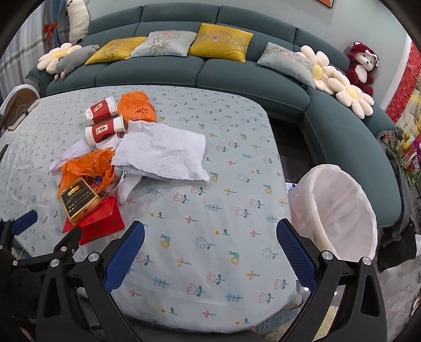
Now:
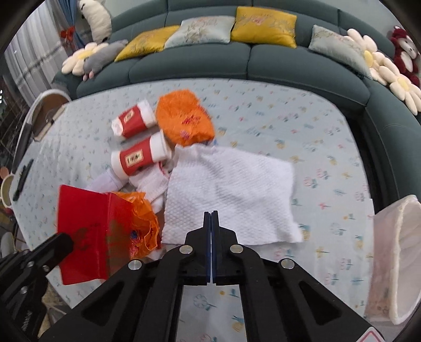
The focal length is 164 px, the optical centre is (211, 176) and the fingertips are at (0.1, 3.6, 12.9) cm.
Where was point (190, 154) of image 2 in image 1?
[137, 126]
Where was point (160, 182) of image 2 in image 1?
[115, 144]
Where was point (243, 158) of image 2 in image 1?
[171, 129]
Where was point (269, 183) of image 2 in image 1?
[186, 143]
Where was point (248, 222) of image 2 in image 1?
[169, 163]
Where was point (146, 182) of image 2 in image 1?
[107, 145]
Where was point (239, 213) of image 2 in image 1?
[164, 157]
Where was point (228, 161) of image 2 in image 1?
[160, 129]
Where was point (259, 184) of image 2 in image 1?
[179, 142]
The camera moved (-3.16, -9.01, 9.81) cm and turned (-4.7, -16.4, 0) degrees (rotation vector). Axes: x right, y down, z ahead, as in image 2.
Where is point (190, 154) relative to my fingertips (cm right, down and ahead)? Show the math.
Match in image 1: (137, 126)
Lens distortion: too large to triangulate
Depth by eye ≈ 19.6 cm
Right of the camera = (x - centre x) · depth / focal length = (190 - 211) · 19.6 / 164 = -2.5 cm
Down from the camera = (y - centre y) · depth / focal length = (154 - 176) · 19.6 / 164 = -2.6 cm
From the fingertips = (right, down, depth) - fingertips = (-2.5, -2.6, 19.6) - (0.1, 3.6, 12.9) = (-2.6, -6.2, 6.7) cm
Is that point where the fingertips would close? no
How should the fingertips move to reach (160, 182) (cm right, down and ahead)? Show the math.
Match in image 1: (115, 144)
Lens distortion: too large to triangulate
Depth by eye ≈ 19.0 cm
Right of the camera ≈ -6.2 cm
Down from the camera ≈ 0.7 cm
From the fingertips = (right, down, depth) - fingertips = (-6.2, 0.7, 19.0) - (0.1, 3.6, 12.9) = (-6.3, -2.9, 6.1) cm
Is that point where the fingertips would close? no
